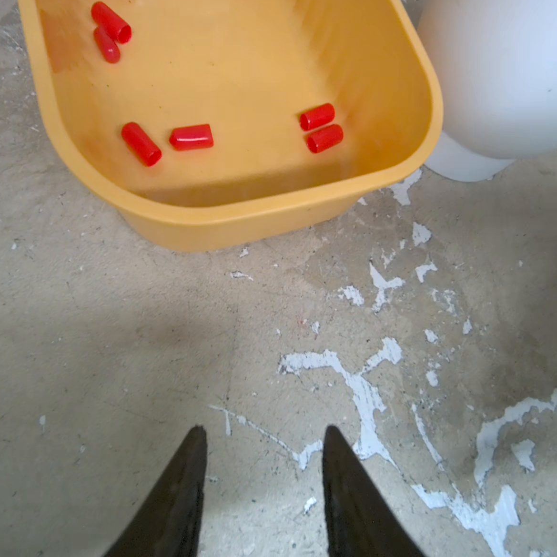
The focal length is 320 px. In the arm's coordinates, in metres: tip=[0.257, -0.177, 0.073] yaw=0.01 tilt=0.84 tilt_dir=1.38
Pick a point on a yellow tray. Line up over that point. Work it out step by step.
Yellow tray: at (234, 55)
Where the gripper would land: (240, 425)
Offset right in the picture ≈ -0.011 m
Offset up in the picture ≈ 0.205 m
Picture right, in the arm's axes = (cos(yaw), sin(yaw)) = (cos(0.01), sin(0.01)) = (1.000, 0.010)
Picture up, in the arm's axes = (-sin(yaw), cos(yaw)) = (-0.010, 1.000)
Move = offset right · picture right + offset up · picture up = -0.011 · (1.000, 0.010) + 0.205 · (-0.010, 1.000) = (-0.013, 0.205) m
New position = tip + move = (0.257, -0.177) + (-0.013, 0.205) = (0.244, 0.028) m
Length of the move = √((-0.013)² + 0.205²) = 0.205 m
Lined up already (within 0.02 m)? 0.205 ≥ 0.02, so no
